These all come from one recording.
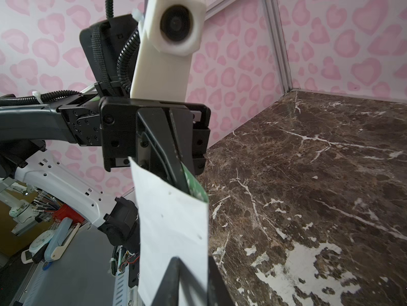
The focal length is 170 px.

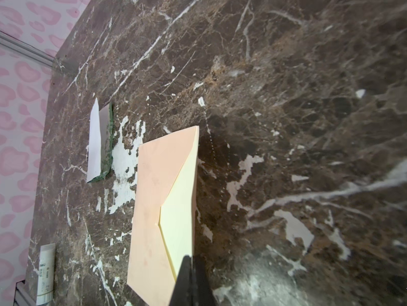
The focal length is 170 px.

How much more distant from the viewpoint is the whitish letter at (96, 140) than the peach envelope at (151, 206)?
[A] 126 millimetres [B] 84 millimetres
B
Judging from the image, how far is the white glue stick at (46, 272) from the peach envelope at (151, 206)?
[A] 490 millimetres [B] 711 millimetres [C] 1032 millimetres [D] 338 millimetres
D
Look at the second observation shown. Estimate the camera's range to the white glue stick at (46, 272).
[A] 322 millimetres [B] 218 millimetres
A
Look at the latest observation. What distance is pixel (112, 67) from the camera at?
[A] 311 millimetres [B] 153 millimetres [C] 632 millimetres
A
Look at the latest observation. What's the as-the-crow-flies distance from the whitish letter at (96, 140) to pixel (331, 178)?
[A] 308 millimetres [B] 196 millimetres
A
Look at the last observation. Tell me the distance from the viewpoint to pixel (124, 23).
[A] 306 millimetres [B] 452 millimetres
A
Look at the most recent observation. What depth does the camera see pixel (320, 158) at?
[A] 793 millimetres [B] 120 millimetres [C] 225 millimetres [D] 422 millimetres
B
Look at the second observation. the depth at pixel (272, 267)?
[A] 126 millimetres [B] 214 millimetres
A
